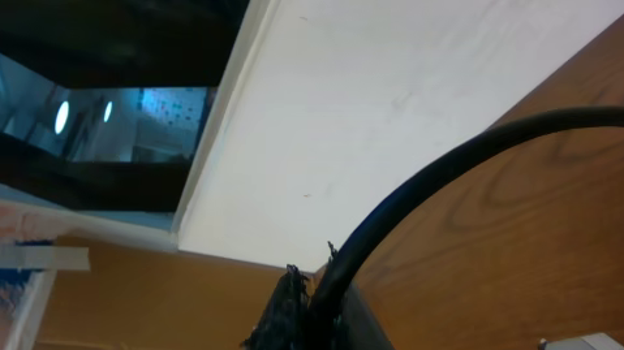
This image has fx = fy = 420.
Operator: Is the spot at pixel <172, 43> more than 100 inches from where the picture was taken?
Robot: no
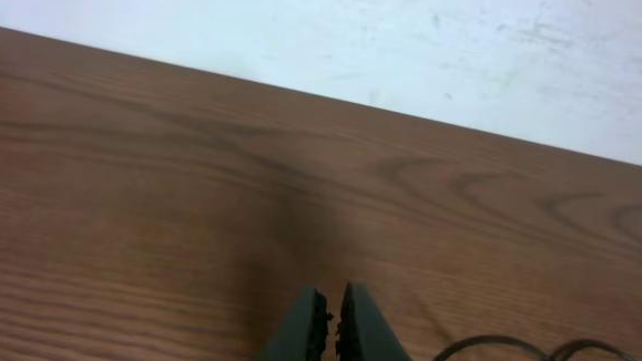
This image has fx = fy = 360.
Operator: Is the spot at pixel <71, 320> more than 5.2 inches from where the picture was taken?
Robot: yes
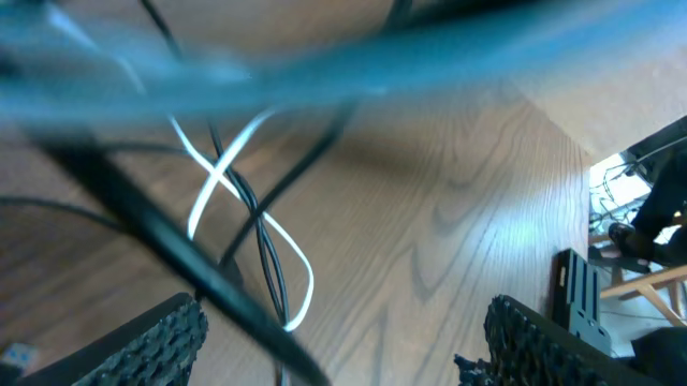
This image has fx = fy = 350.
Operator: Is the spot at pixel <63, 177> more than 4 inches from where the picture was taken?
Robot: yes
